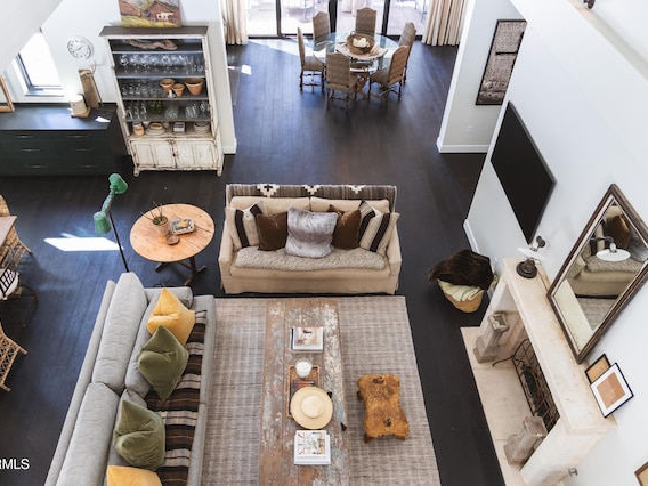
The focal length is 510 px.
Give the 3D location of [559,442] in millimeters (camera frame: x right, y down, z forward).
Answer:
(1691, 1430, 3732)

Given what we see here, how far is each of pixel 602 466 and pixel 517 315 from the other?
5.11ft

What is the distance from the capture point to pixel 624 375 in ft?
11.2

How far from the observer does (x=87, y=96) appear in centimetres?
677

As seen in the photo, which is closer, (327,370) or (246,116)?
(327,370)

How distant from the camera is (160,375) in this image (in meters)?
4.18

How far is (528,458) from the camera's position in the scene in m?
4.38

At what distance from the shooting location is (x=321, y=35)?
30.4 ft

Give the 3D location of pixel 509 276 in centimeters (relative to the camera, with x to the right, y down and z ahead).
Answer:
(162, 29, 452)

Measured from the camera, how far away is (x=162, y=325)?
4.32 metres

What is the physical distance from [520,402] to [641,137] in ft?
10.2

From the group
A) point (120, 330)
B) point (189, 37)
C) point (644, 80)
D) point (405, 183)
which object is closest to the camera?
point (644, 80)

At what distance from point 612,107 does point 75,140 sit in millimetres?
6231

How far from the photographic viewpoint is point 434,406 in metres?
4.87

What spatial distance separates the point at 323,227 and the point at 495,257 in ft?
6.43

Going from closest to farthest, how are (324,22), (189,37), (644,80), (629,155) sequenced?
(644,80) < (629,155) < (189,37) < (324,22)

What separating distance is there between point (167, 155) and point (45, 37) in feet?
6.57

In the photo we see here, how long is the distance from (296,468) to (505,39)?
574cm

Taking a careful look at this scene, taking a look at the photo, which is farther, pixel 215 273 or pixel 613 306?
pixel 215 273

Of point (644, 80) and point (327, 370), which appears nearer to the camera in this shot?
point (644, 80)

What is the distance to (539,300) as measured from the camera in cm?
427

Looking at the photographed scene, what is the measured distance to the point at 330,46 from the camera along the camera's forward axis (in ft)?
29.0

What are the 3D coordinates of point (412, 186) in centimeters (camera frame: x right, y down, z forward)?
(124, -79, 726)
